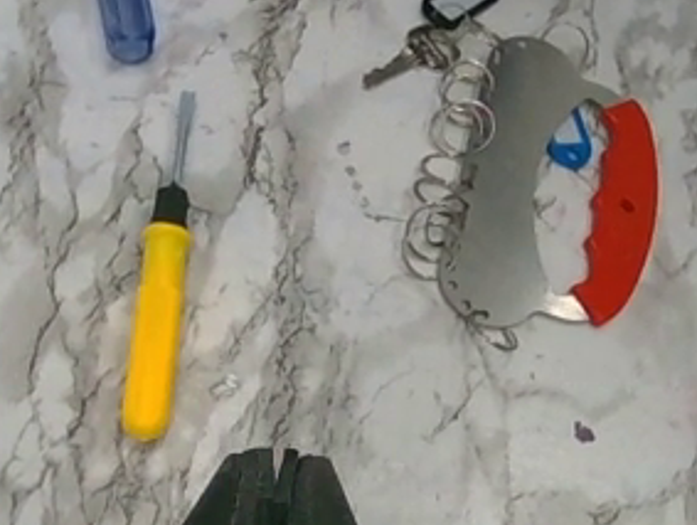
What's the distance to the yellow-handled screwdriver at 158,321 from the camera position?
Approx. 0.346 meters
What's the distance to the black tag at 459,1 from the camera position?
Approx. 0.472 meters
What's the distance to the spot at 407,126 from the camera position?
Approx. 0.432 meters
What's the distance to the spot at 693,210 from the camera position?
Approx. 0.444 meters
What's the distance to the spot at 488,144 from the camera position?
Approx. 0.434 meters
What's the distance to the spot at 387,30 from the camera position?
Approx. 0.456 meters
